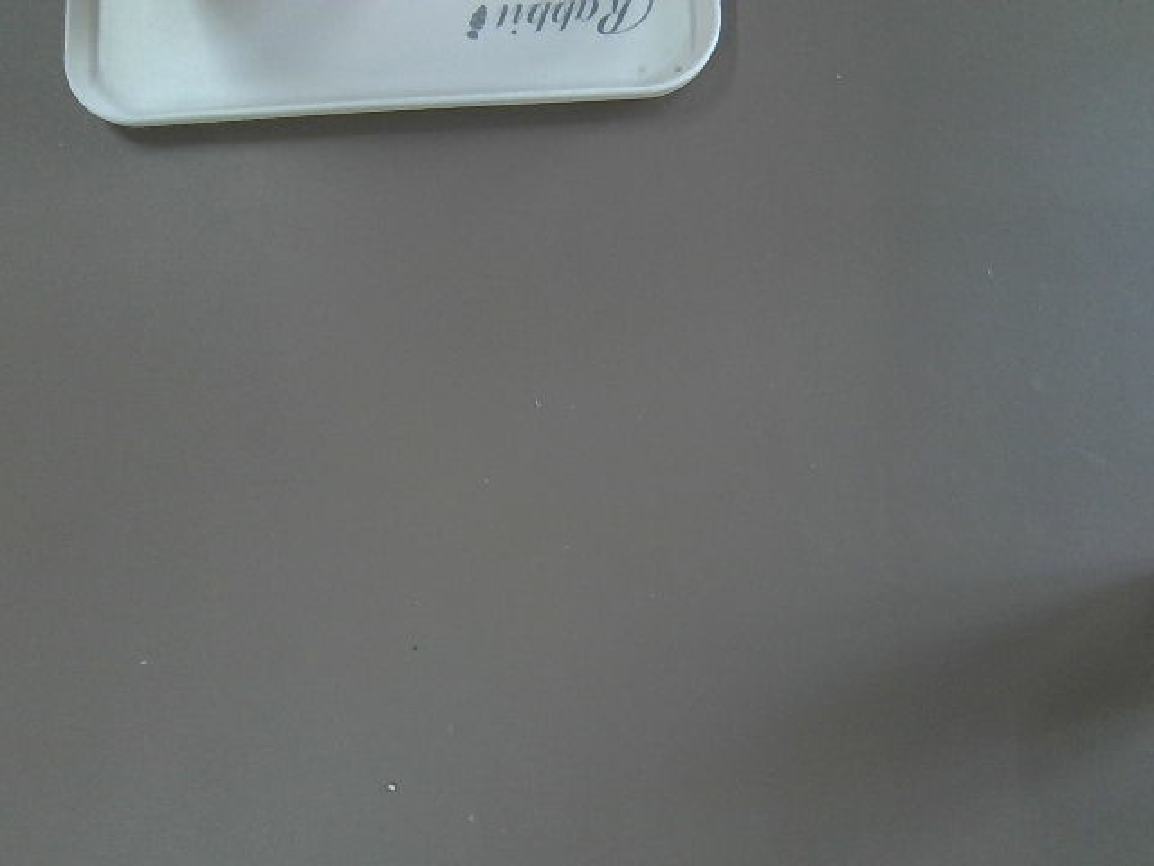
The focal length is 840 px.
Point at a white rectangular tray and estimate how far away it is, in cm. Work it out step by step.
Pixel: (399, 82)
Endpoints: (65, 64), (705, 64)
Size in pixels = 705 − 65 = 640 px
Real size ≈ 30.4 cm
Depth = focal length × real size / size in pixels = 840 × 30.4 / 640 = 39.9 cm
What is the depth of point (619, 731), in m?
0.366
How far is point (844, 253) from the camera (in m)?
0.377
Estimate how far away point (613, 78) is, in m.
0.386
